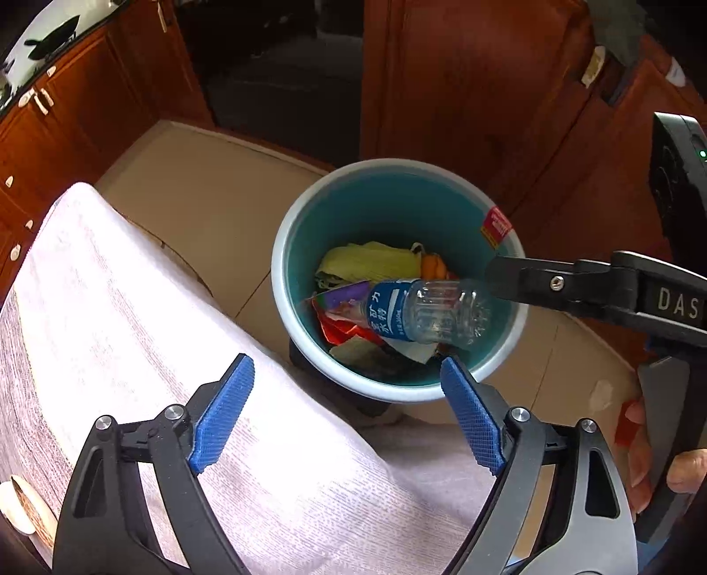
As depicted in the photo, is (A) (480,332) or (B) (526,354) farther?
(B) (526,354)

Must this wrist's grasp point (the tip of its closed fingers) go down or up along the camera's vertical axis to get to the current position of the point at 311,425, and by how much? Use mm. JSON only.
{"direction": "down", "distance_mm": 39}

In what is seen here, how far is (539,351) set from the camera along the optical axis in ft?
1.914

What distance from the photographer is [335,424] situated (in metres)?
0.142

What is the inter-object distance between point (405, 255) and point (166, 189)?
3.048 ft

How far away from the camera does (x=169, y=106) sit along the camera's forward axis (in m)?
0.791

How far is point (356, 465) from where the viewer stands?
122 millimetres

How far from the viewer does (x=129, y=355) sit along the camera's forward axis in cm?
13.6

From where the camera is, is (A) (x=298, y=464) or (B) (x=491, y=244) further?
(B) (x=491, y=244)

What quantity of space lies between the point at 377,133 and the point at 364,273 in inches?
14.45

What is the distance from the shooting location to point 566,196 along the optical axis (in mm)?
341

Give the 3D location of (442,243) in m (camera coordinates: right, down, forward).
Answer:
(0.124, -0.056, 0.330)

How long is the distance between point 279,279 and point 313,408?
0.352 ft

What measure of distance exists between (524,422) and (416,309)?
0.585 ft

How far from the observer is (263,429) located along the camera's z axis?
0.406ft

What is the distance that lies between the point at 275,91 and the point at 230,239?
427 mm

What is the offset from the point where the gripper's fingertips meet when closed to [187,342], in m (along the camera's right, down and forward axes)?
(-0.096, -0.002, 0.012)

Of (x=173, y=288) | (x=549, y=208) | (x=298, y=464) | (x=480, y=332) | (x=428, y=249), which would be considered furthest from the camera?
(x=549, y=208)

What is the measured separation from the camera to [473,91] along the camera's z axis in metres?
0.304

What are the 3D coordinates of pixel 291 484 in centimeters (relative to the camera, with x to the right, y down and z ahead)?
(-2.8, 10.2, 11.2)

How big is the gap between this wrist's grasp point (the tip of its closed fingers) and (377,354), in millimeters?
160

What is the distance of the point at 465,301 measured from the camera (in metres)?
0.223

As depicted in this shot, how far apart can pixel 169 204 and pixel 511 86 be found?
3.282 ft

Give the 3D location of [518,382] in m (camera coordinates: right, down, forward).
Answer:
(0.442, 0.241, 0.560)

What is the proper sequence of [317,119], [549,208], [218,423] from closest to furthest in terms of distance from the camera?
[218,423]
[549,208]
[317,119]

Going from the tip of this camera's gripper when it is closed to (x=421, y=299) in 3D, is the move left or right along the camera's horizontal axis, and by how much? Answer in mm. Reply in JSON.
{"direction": "right", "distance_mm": 69}

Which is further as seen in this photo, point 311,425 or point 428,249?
point 428,249
